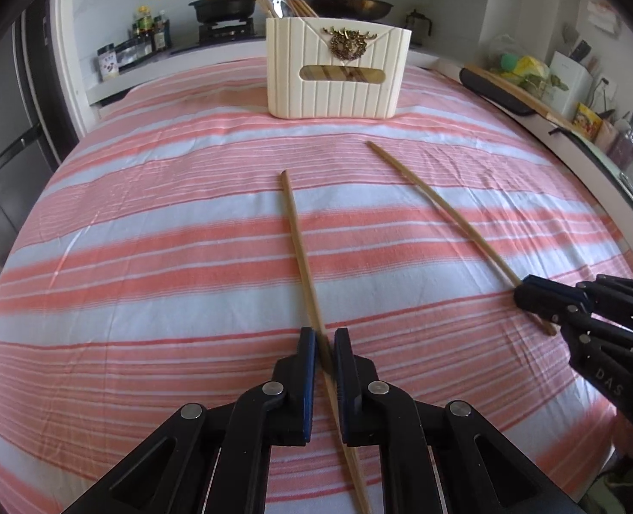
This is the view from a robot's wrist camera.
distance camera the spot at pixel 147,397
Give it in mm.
97 millimetres.
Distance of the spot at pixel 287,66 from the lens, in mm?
223 millimetres.
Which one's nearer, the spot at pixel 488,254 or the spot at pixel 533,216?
The spot at pixel 488,254.
